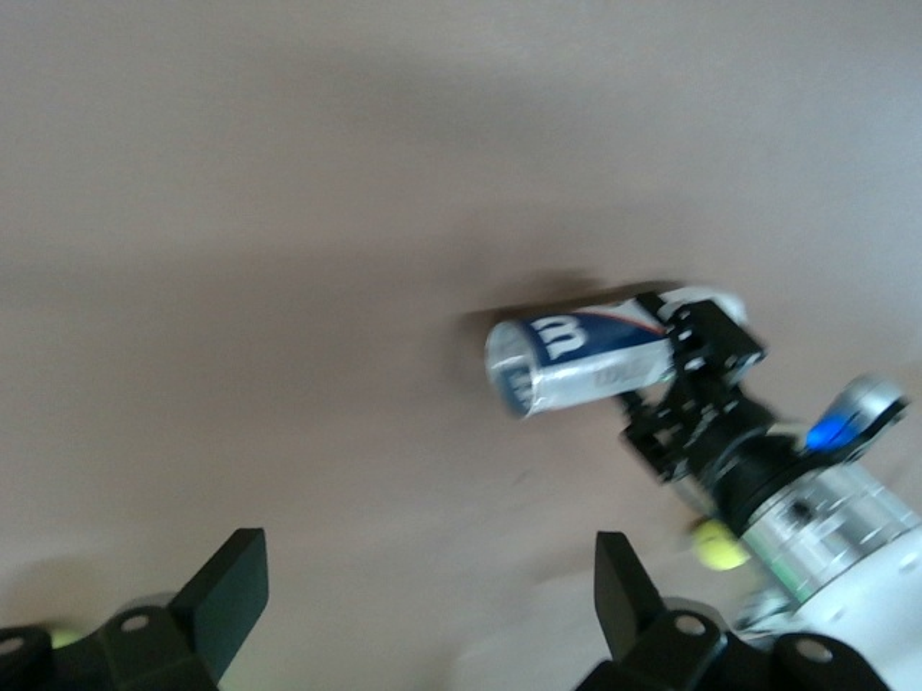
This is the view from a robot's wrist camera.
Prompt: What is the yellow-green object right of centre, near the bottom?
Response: Ball

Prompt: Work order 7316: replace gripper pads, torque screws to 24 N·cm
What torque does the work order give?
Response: The work order gives a torque of 24 N·cm.

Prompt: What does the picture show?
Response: A robotic arm with a black gripper holds a clear cylinder with a blue and white label against a plain, pale surface, with black gripper fingers at the bottom edge.

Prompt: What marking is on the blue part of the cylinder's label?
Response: A white letter "m"

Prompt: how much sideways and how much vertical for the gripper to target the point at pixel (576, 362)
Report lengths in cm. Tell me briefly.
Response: The offset is 8.6 cm right and 3.6 cm up.

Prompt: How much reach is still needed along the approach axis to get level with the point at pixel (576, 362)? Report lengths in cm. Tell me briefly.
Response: 22.4 cm ahead.

